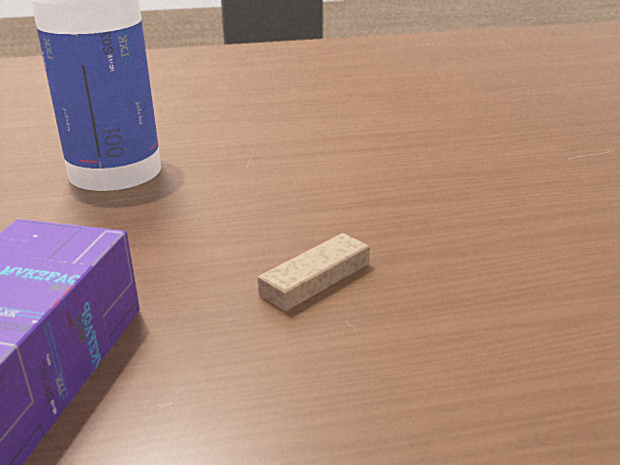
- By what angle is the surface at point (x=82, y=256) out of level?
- 0°
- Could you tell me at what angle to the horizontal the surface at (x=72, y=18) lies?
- 90°
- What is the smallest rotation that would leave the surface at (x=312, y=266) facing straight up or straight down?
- 0°
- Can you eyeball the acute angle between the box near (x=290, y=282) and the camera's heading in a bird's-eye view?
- 46°
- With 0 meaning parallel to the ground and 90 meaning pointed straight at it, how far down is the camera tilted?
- 30°
